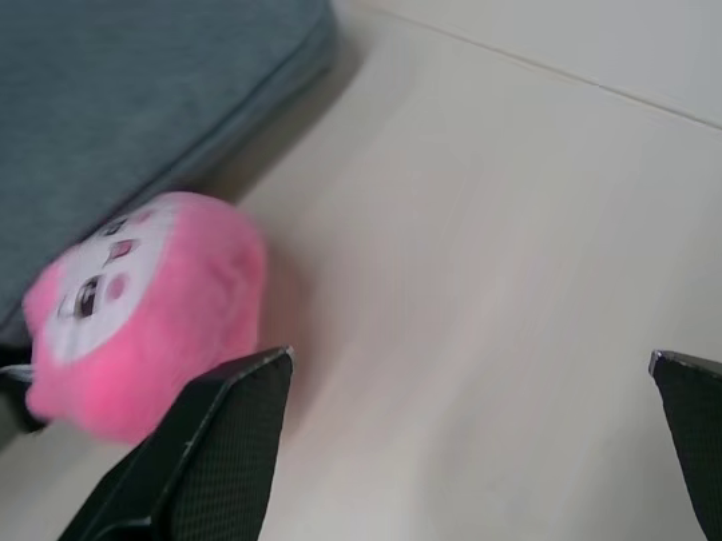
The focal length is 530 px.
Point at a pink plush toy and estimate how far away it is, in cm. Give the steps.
Pixel: (153, 301)
Endpoints: (29, 406), (252, 226)
Apparent size = √((252 − 29)² + (406 − 226)²) = 287 px
True size ≈ 8.3 cm
Distance from the camera = focal length × true size / apparent size = 530 × 8.3 / 287 = 15.3 cm
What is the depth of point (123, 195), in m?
0.180
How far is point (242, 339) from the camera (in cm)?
16.3
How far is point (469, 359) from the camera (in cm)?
17.3
